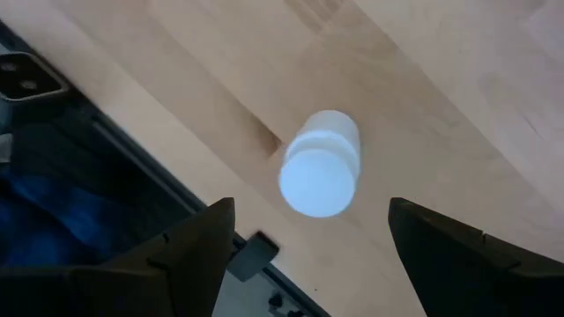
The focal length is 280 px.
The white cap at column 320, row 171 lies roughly 28 millimeters from the fingertips.
